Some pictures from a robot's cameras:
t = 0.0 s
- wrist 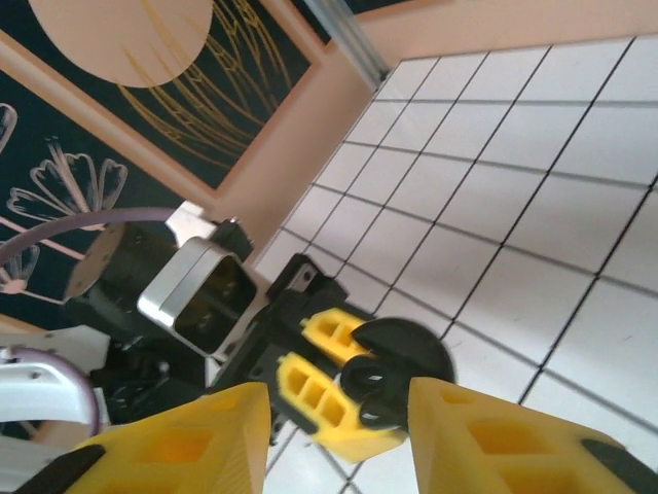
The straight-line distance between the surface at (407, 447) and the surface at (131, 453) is 15.3 inches.
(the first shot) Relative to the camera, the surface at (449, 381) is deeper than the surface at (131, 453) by 3.2 inches.
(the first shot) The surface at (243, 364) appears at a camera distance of 8.3 inches.
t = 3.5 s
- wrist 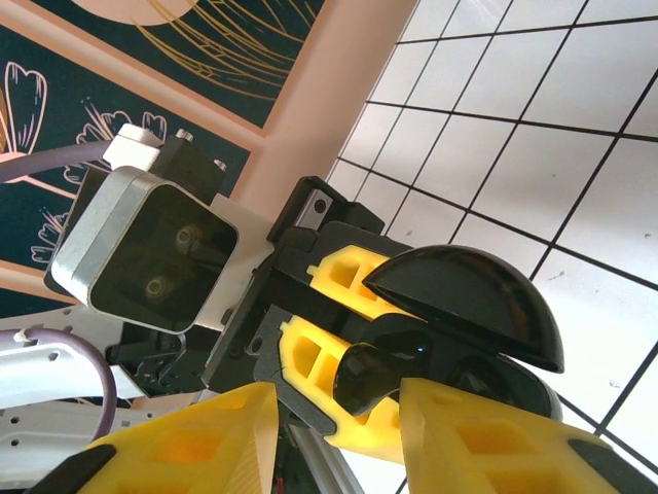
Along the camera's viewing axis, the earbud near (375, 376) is 3.6 inches out.
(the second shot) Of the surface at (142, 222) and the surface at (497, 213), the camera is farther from the surface at (497, 213).
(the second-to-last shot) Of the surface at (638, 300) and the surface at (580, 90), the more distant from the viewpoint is the surface at (580, 90).
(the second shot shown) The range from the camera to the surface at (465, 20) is 20.6 inches.
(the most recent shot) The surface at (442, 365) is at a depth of 3.6 inches.
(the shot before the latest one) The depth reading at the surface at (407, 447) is 15.7 inches.
